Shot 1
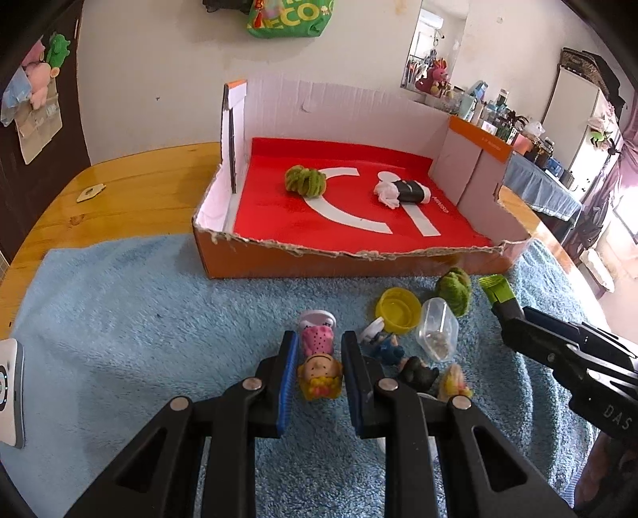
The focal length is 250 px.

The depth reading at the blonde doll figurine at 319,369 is 10.4 centimetres.
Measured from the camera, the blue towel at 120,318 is 12.2 centimetres away.
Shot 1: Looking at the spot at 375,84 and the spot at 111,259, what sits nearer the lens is the spot at 111,259.
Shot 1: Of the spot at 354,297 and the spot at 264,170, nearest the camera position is the spot at 354,297.
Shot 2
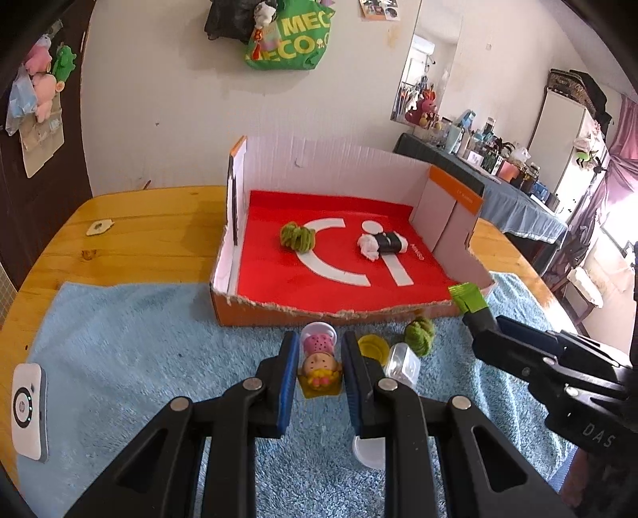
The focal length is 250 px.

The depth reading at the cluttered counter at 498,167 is 104.4 centimetres.
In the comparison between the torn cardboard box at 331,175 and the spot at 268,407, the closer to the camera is the spot at 268,407.
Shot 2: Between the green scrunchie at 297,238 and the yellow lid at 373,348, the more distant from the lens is the green scrunchie.
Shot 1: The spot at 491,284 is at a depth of 14.3 centimetres.
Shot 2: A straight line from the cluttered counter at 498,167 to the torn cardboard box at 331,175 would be 135.6 centimetres long.
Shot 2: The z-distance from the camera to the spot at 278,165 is 29.8 centimetres.
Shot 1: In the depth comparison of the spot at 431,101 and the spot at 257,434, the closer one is the spot at 257,434.
